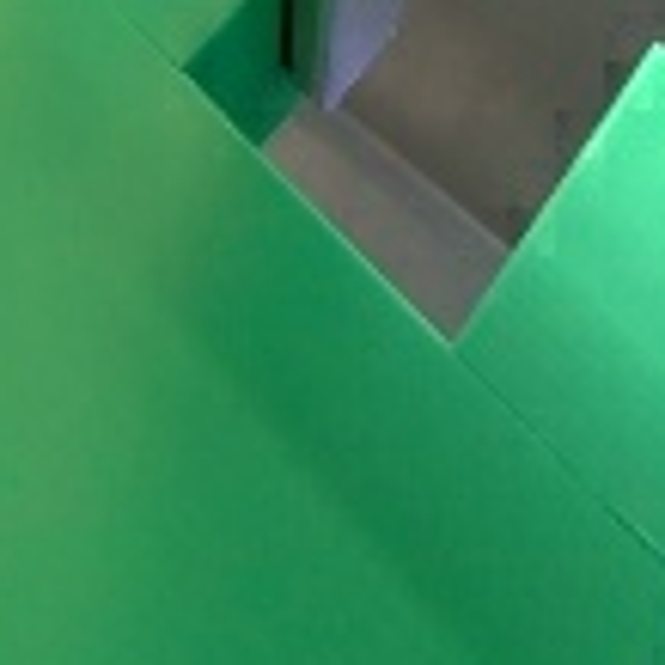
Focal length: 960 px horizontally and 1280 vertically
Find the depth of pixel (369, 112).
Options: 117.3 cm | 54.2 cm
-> 54.2 cm
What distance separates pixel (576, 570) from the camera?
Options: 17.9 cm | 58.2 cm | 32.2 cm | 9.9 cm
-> 9.9 cm
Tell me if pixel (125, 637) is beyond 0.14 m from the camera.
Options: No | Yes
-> No
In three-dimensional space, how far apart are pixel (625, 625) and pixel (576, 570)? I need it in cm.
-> 0.5 cm
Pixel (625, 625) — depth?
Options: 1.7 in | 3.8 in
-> 3.8 in
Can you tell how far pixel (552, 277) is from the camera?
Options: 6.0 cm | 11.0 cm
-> 11.0 cm
